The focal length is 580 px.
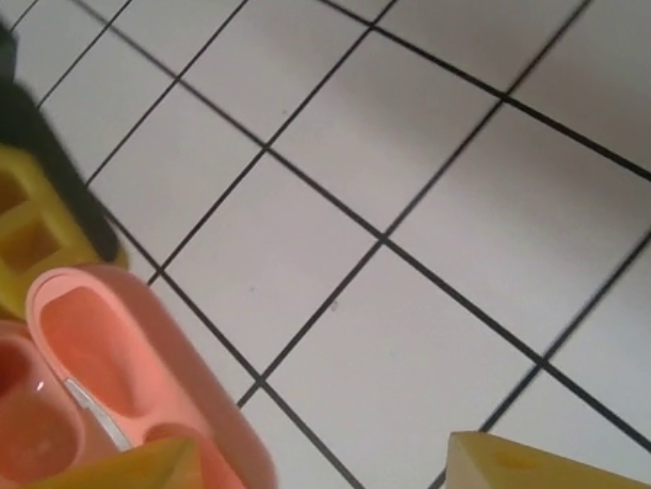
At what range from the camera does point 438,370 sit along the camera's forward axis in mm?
276

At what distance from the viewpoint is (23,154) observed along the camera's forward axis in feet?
0.342

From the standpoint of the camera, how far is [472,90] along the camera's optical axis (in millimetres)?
319

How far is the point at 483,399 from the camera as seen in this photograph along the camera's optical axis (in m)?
0.264

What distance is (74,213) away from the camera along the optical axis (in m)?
0.109

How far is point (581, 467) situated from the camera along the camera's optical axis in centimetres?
7.6

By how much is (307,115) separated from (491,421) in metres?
0.203

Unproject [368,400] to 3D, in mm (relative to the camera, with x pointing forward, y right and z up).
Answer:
(282, 21, -77)

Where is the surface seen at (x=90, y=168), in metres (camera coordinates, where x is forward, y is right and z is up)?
(0.403, -0.167, 0.054)

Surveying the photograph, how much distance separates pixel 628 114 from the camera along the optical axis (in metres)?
0.285

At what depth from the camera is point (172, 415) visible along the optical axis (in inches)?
3.77

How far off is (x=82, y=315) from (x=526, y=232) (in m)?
0.234

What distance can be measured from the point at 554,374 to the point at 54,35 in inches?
17.83

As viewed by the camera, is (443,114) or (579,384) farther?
(443,114)

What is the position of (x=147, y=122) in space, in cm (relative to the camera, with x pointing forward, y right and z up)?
(39.8, -12.4, 8.5)

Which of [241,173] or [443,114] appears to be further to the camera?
[241,173]

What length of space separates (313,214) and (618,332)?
165 mm

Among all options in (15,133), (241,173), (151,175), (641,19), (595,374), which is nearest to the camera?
(15,133)

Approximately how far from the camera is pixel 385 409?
0.278 meters

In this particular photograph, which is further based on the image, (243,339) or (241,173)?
(241,173)

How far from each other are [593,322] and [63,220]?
9.13 inches

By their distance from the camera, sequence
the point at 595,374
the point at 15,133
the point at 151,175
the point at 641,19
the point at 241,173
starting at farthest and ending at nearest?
the point at 151,175 → the point at 241,173 → the point at 641,19 → the point at 595,374 → the point at 15,133

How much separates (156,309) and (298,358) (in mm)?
214
